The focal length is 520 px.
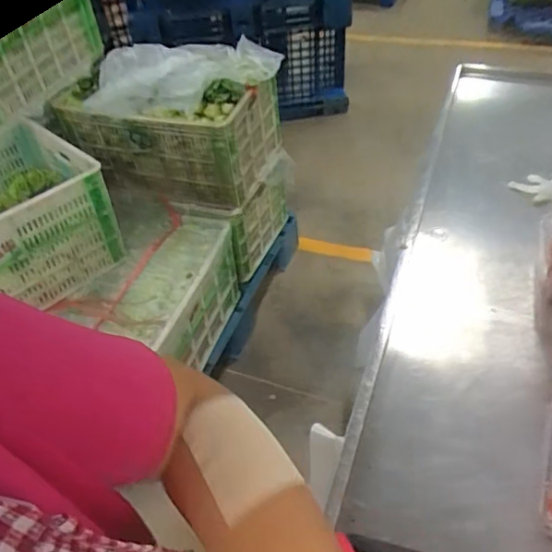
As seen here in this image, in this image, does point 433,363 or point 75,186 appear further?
point 75,186

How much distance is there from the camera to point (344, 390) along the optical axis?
1646 mm

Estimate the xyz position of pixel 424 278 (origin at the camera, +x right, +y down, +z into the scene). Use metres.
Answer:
(0.244, 0.004, 0.858)

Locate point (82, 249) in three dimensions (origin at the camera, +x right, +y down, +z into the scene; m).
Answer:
(-0.523, -0.071, 1.406)

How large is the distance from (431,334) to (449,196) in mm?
426

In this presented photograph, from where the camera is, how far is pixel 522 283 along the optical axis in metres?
0.834

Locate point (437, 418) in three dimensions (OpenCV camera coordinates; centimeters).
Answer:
(21.2, 18.8, 68.5)

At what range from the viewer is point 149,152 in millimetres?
1598

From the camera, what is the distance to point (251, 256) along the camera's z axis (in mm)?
1813

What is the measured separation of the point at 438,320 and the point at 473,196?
0.382 m

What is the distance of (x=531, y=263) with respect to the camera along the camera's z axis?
2.860ft

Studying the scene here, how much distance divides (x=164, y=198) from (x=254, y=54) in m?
0.532

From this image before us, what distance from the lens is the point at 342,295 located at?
1.992m

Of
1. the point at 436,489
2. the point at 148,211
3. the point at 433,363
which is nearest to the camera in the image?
the point at 436,489

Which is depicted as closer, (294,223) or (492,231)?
(492,231)

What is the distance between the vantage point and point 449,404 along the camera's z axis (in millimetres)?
699

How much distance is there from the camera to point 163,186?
166.1cm

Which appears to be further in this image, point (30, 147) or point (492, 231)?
point (30, 147)

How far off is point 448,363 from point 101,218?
3.245 feet

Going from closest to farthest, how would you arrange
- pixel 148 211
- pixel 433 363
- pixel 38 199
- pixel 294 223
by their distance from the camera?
pixel 433 363, pixel 38 199, pixel 148 211, pixel 294 223

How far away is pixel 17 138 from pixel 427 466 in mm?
1415

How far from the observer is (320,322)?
194.1cm

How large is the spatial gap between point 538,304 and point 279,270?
1295mm
